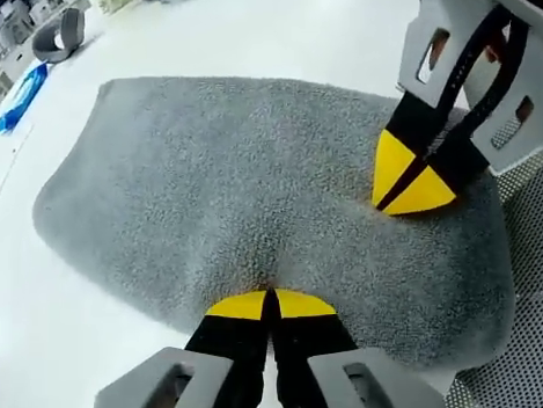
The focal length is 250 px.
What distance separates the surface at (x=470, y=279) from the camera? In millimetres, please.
107
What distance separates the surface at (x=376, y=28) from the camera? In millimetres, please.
217
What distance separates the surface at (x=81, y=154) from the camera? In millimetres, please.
170
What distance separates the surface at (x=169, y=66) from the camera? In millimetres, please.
222
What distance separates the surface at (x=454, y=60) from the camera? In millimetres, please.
65
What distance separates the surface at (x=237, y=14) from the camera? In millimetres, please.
256
